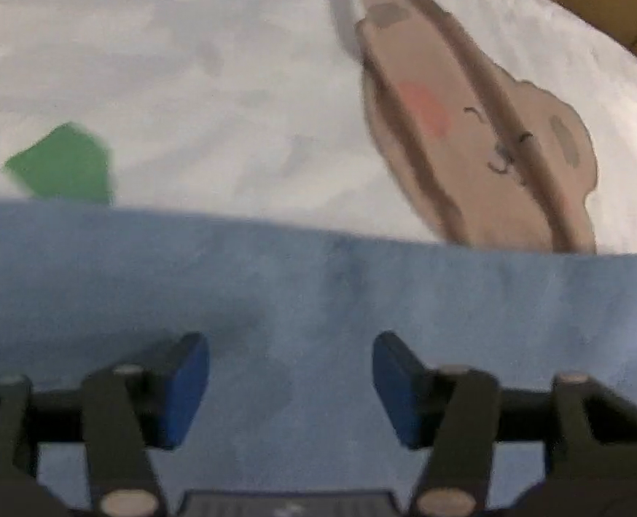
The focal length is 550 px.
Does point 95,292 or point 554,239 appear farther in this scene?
point 554,239

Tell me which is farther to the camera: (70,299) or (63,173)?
(63,173)

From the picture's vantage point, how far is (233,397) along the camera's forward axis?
0.17m

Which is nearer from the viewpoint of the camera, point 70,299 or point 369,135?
point 70,299

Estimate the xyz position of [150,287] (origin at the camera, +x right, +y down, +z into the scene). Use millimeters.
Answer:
(-52, 9, 164)

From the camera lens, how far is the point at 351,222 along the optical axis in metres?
0.24

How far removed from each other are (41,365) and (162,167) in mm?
99

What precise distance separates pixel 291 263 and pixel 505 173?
0.501 ft

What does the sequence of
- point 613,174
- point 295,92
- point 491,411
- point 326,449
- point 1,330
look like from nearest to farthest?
point 491,411 → point 1,330 → point 326,449 → point 295,92 → point 613,174

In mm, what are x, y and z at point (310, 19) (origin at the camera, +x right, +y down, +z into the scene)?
(-3, -127, 270)

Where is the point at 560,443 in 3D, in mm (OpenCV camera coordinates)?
(39, 30, 78)

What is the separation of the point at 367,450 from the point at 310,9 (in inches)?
8.73

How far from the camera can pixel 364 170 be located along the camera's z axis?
0.812ft

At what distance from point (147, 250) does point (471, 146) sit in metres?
0.18

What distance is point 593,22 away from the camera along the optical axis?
1.393ft

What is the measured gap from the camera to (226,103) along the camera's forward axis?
23.3 cm

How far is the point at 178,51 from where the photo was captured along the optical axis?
0.23 meters

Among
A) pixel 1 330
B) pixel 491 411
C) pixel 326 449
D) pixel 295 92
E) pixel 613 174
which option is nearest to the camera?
pixel 491 411

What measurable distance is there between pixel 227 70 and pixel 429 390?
18.7cm

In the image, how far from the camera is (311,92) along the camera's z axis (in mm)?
252

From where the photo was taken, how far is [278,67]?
0.821 ft

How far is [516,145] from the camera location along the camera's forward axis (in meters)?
0.29

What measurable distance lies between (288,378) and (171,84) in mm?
137
